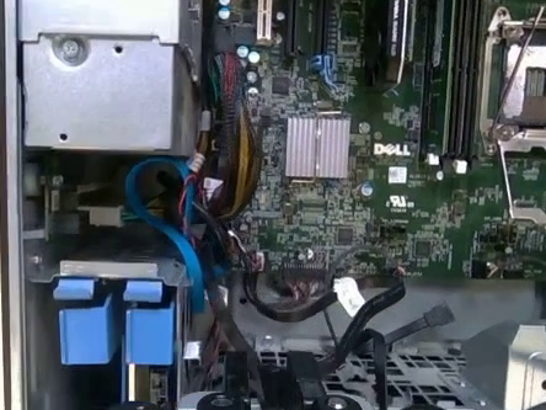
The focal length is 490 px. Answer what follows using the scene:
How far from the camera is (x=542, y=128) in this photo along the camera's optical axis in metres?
0.363

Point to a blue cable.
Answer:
(189, 254)

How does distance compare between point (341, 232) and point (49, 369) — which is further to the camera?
point (341, 232)

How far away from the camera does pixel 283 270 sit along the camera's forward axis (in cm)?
35.2

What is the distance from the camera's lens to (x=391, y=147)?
0.356m

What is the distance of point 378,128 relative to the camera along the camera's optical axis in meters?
0.354

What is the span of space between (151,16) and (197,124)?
0.135 metres

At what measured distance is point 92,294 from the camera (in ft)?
0.698

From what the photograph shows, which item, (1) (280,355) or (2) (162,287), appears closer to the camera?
(2) (162,287)

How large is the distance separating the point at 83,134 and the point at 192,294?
0.352 feet

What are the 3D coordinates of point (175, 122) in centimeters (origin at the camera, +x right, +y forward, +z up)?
(-4.2, 20.5, 3.5)

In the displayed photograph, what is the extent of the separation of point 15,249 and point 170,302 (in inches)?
2.81

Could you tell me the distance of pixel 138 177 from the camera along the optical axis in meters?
0.279

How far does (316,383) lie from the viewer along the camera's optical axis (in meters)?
0.130

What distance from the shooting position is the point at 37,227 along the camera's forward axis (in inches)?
8.70

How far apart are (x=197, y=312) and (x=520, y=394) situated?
19.5cm

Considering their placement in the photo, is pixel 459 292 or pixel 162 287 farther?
pixel 459 292

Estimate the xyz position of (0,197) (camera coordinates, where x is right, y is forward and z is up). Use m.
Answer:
(-0.114, 0.194, 0.003)
